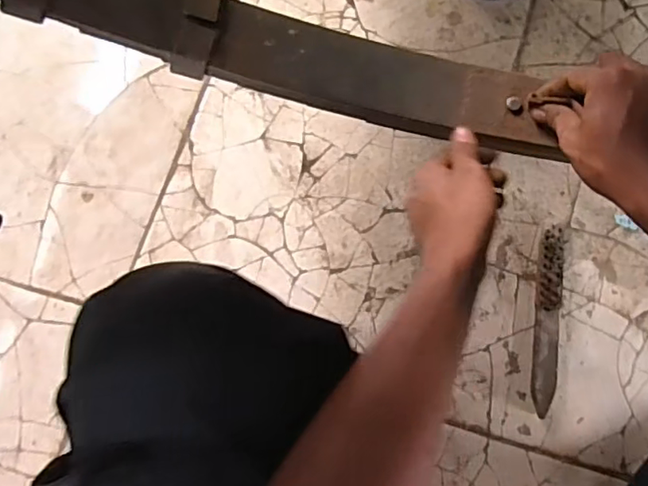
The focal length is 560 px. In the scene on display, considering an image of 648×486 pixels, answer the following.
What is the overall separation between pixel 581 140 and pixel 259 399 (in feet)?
0.91

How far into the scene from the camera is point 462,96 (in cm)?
46.4

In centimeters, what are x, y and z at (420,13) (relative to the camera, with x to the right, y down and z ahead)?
(13.1, -31.2, 72.5)

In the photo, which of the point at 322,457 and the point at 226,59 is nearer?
the point at 322,457

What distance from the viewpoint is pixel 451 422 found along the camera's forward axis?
2.172 ft

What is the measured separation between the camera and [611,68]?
36.6 cm

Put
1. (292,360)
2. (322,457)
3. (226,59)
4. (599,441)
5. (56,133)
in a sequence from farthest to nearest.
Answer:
(56,133) → (599,441) → (226,59) → (292,360) → (322,457)

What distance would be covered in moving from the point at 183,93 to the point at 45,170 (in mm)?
199

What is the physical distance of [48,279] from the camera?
76.5 cm

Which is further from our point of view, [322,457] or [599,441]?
[599,441]

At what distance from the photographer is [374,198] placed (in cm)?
71.8

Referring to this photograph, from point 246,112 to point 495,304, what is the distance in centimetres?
41.0

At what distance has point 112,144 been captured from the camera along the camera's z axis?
0.78 m

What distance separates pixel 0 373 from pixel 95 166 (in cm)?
27.0

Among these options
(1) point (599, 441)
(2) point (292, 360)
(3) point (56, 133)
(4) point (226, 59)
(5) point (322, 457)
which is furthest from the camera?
(3) point (56, 133)

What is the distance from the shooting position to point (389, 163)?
722mm

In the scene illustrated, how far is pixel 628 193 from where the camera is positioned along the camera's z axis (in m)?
0.35

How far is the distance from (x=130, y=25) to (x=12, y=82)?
1.544ft

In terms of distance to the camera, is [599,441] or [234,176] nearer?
[599,441]

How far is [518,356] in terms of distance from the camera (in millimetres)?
659

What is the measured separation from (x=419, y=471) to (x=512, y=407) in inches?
15.19

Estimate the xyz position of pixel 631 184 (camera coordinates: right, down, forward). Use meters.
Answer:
(0.205, -0.039, 0.346)

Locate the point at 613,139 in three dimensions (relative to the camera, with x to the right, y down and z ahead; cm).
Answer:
(20.0, -7.1, 35.7)
